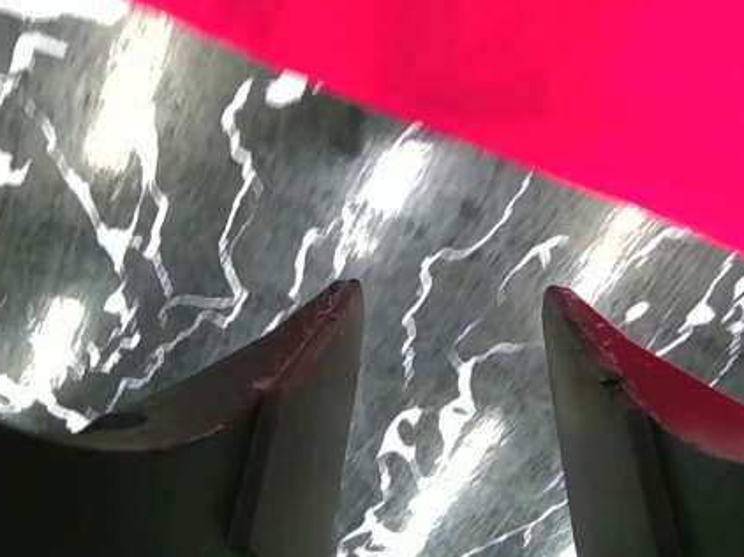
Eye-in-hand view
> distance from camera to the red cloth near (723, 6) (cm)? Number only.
16.4
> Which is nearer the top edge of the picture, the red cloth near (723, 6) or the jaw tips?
the red cloth near (723, 6)
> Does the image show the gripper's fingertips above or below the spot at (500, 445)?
above
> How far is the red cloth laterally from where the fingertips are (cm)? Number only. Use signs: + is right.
6.4
